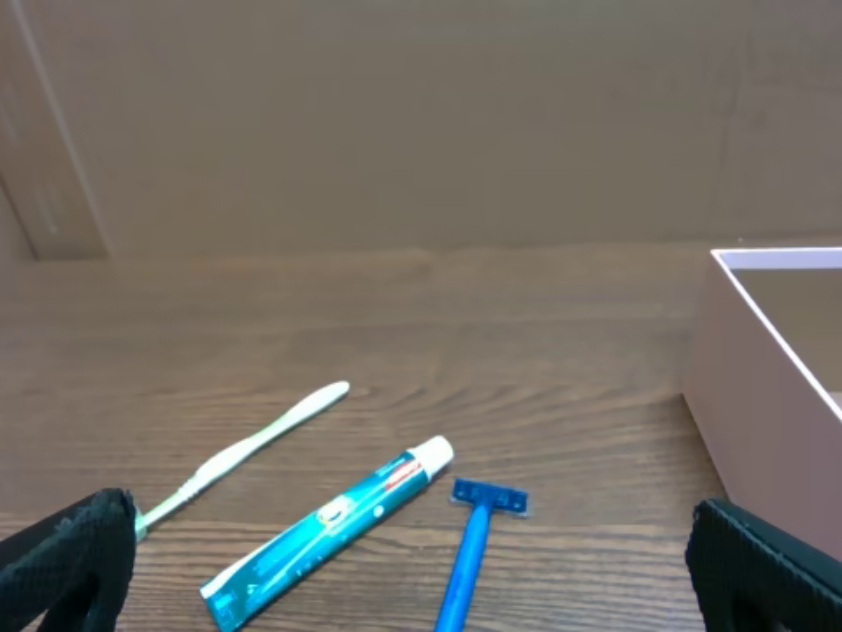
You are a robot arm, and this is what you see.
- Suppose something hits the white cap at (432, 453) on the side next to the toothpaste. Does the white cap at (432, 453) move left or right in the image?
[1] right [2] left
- [1] right
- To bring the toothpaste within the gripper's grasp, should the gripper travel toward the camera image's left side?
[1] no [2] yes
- [2] yes
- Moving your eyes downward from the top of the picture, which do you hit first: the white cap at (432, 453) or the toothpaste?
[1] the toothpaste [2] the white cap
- [2] the white cap
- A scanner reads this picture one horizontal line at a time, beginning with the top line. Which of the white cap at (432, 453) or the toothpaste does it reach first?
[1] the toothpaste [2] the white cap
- [2] the white cap
